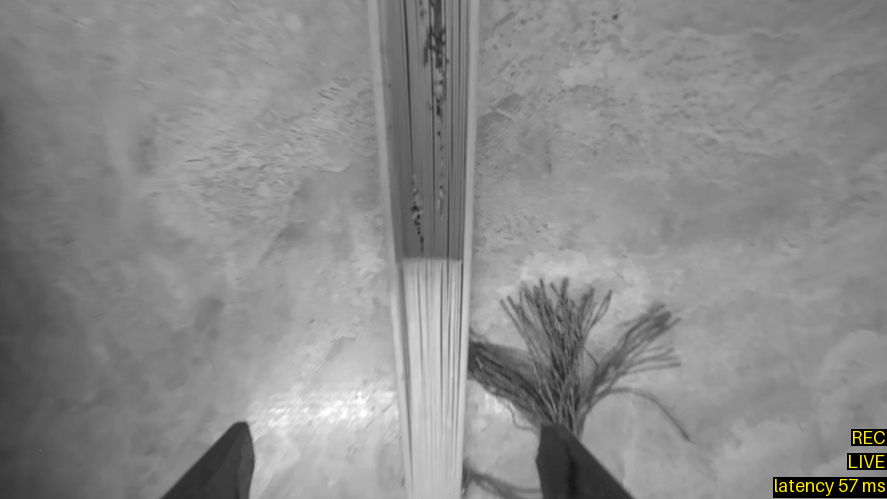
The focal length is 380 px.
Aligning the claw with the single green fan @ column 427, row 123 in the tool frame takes 0.004 meters right and 0.063 meters up.
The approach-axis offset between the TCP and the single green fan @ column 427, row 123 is 0.053 meters.
